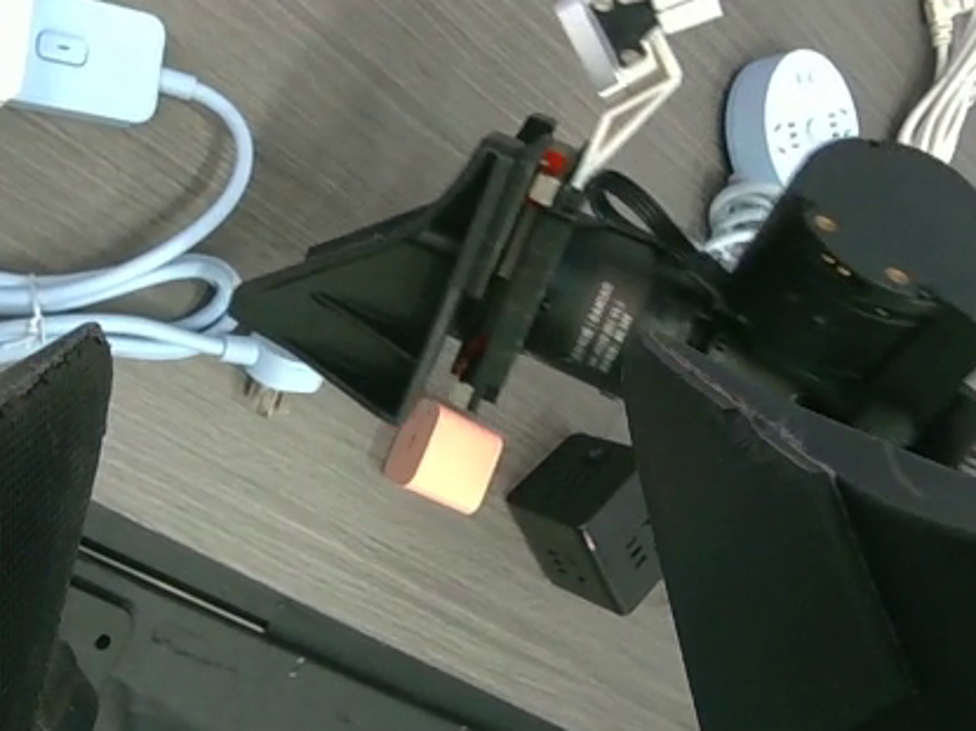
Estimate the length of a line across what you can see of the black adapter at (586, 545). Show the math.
True span ≈ 8.2 cm
Edge pixels: (563, 442), (600, 605)
Span in pixels = √((600 - 563)² + (605 - 442)²) = 167 px
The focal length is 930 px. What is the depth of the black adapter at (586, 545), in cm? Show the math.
Distance from the camera = focal length × true span / span in pixels = 930 × 8.2 / 167 = 45.7 cm
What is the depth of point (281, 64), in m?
0.42
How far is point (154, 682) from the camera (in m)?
0.38
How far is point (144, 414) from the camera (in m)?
0.39
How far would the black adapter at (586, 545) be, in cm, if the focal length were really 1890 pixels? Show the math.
Distance from the camera = focal length × true span / span in pixels = 1890 × 8.2 / 167 = 92.8 cm
